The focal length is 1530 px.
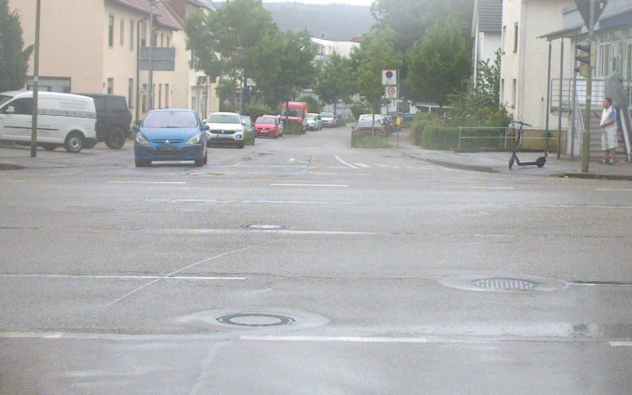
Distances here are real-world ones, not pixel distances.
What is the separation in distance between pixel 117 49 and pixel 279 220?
45310 mm

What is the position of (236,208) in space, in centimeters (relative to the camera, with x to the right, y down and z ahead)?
(-123, 17, 2359)

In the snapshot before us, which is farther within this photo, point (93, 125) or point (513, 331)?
point (93, 125)

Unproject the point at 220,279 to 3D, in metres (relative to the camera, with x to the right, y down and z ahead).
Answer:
(-1.00, 0.85, 16.07)

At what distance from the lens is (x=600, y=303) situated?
48.2 feet

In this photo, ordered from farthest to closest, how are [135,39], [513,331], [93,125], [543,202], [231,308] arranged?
[135,39] > [93,125] > [543,202] > [231,308] > [513,331]

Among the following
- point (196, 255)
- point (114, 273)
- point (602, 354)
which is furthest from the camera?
point (196, 255)

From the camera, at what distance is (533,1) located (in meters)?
73.9

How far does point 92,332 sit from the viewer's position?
42.1ft

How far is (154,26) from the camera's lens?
257 ft

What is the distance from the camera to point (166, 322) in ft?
43.8

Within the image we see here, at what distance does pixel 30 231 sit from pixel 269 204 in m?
5.31

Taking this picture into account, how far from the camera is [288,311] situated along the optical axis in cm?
1398

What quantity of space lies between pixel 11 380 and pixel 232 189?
16283mm

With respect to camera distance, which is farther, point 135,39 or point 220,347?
point 135,39

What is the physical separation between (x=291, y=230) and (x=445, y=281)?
5.10 meters

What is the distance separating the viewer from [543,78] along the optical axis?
7402 centimetres

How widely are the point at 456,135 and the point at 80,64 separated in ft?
64.7

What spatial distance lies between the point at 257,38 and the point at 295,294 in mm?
62650

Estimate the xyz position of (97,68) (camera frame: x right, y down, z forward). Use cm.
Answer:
(-944, -553, 6599)

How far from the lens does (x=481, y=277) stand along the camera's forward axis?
1625cm

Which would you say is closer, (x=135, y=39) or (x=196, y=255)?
(x=196, y=255)

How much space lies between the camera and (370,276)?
16363mm
